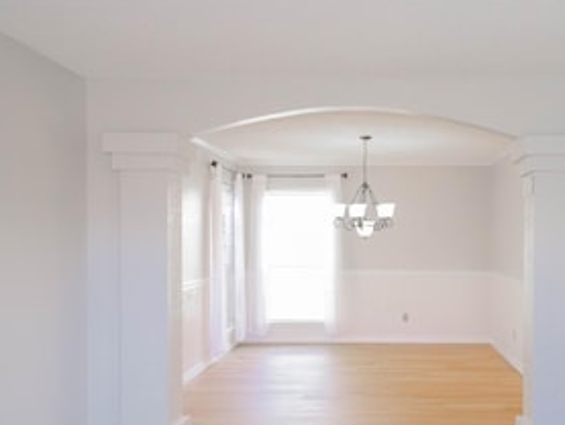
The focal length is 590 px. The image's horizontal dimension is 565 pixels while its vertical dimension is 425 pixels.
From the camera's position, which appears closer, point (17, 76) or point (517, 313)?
point (17, 76)

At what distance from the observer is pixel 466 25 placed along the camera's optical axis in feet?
9.03

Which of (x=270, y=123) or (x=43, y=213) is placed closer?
(x=43, y=213)

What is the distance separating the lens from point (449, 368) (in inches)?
241

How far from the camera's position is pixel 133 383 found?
384cm

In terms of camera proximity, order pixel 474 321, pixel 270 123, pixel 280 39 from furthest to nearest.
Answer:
pixel 474 321 → pixel 270 123 → pixel 280 39

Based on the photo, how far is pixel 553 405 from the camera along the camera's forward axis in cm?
342

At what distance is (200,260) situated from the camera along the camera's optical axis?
22.7ft

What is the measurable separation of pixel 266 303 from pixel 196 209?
2.17 metres

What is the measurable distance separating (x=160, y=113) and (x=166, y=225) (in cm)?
71

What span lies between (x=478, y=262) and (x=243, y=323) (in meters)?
3.36

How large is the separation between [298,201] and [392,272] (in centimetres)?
165

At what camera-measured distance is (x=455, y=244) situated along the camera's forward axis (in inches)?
311

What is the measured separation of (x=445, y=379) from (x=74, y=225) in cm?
377

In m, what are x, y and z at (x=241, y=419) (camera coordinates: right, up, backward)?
(-0.29, -1.64, -4.60)

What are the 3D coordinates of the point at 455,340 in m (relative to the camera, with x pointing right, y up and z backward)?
(2.43, -1.78, -7.76)

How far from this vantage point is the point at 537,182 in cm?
352

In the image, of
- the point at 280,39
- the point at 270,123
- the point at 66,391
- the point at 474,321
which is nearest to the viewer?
the point at 280,39

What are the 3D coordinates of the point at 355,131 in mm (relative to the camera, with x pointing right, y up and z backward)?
(733, 752, -5581)

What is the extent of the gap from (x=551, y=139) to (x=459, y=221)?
14.8ft

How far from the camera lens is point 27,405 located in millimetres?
3360

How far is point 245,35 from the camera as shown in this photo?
10.1ft

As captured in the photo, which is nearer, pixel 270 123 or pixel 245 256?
pixel 270 123
